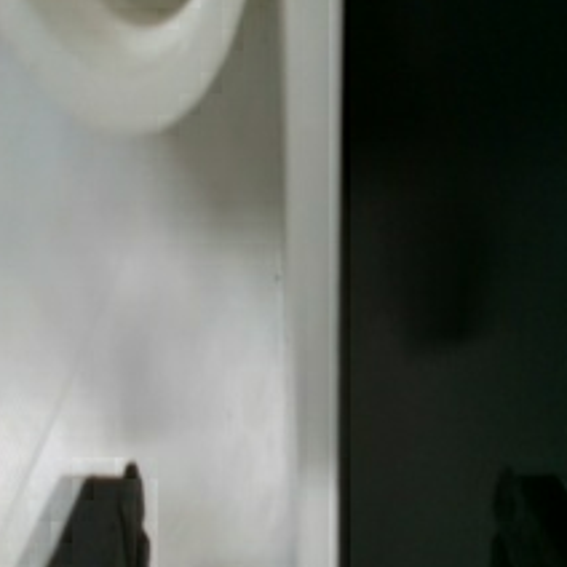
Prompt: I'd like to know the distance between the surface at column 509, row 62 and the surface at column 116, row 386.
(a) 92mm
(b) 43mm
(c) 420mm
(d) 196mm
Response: a

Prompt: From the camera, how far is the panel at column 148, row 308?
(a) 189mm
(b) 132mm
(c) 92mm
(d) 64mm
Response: c

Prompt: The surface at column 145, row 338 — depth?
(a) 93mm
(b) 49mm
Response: a

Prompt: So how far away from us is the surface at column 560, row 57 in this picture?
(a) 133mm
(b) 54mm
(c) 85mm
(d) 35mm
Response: c

